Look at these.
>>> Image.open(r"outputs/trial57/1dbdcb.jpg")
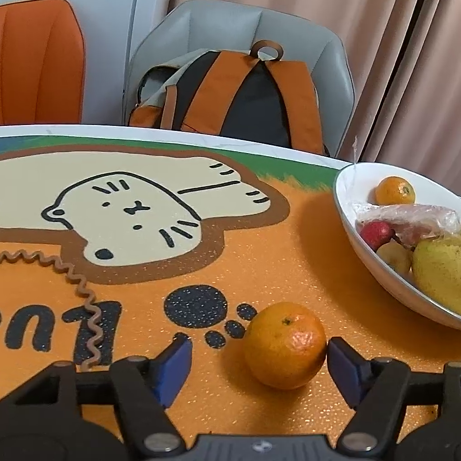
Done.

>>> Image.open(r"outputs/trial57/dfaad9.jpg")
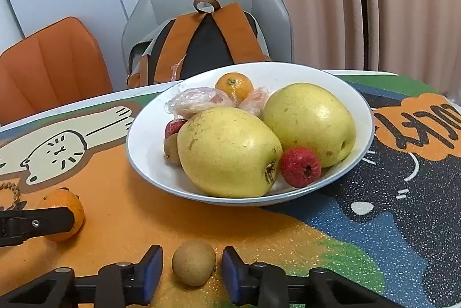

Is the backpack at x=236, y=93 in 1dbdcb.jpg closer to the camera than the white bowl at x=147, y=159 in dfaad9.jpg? no
